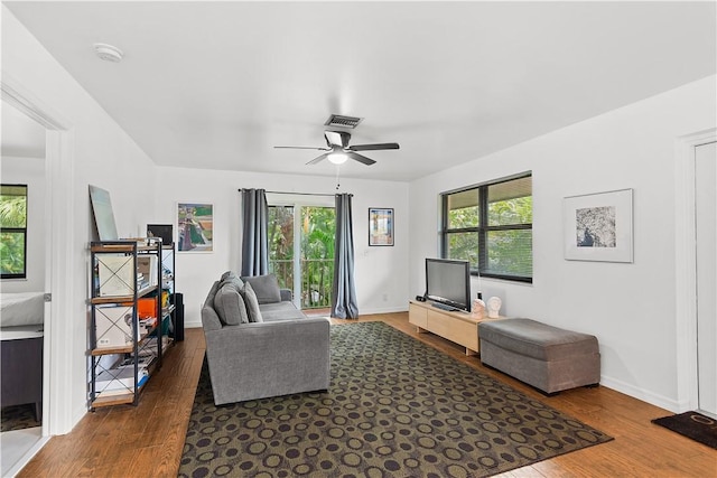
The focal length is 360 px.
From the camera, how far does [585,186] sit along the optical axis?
339 cm

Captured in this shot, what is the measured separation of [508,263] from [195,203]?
450 cm

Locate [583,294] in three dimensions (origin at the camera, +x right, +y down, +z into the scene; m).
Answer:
(2.12, 0.53, 3.39)

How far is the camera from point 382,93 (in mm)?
2770

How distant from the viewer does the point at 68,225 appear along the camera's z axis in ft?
8.00

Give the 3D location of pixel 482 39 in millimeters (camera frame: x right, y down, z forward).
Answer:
(704, -1134, 2045)

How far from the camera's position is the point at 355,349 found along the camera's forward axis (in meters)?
4.22

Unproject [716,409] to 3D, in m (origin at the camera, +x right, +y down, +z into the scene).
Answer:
(2.55, 1.21, 2.56)

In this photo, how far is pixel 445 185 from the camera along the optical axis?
5.59 m

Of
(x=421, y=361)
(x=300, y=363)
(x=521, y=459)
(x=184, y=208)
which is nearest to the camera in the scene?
(x=521, y=459)

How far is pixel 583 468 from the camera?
2016 millimetres

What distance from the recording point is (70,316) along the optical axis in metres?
2.42

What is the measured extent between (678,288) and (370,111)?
109 inches

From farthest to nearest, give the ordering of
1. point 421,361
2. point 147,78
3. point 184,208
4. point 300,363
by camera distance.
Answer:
point 184,208 → point 421,361 → point 300,363 → point 147,78

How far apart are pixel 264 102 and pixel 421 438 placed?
2758 millimetres

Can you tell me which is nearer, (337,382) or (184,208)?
(337,382)

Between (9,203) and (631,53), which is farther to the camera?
(9,203)

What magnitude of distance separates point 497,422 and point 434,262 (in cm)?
267

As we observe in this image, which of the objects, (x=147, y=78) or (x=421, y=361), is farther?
(x=421, y=361)

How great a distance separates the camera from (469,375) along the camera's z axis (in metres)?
3.43

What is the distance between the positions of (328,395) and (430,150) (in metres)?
3.04

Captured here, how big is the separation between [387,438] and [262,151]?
3.49 metres

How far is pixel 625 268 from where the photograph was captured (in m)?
3.04
